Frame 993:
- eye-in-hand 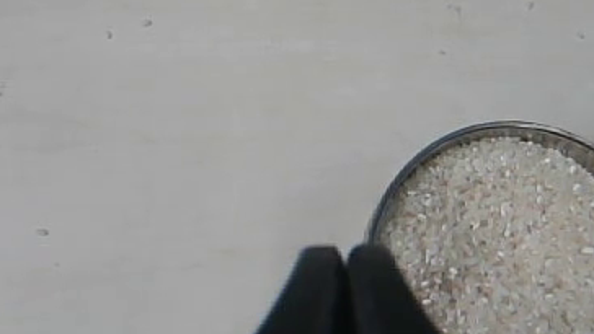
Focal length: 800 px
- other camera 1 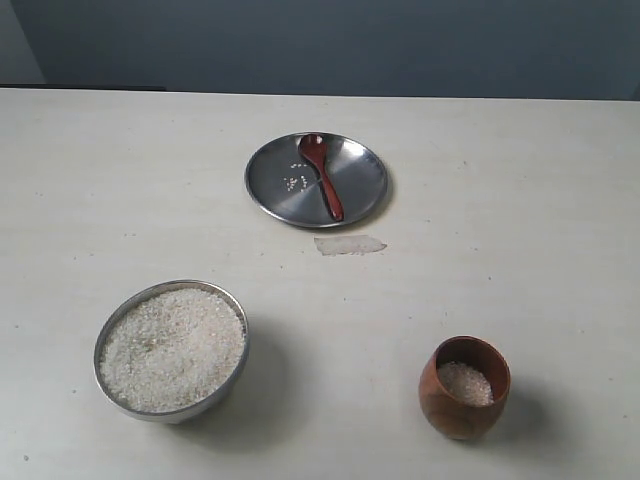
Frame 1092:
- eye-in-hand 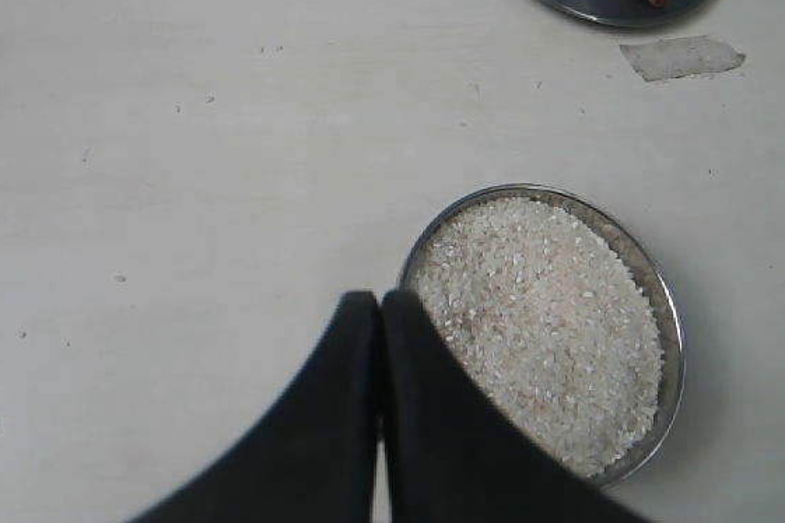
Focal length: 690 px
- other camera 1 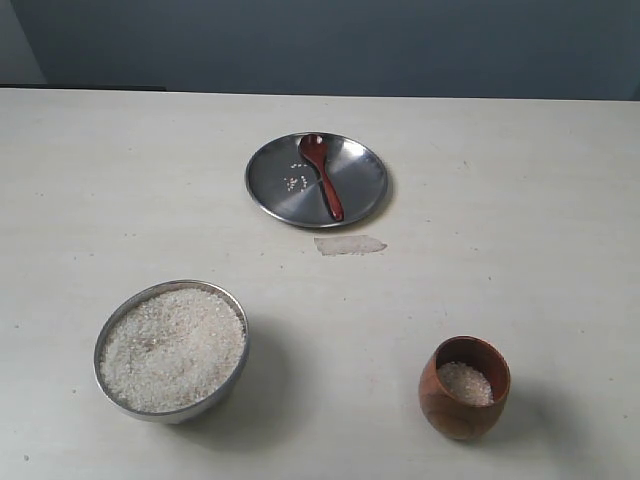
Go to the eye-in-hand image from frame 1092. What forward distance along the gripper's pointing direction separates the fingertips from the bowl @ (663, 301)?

19.7 cm

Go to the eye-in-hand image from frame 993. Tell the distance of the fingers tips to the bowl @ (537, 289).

23.7 cm

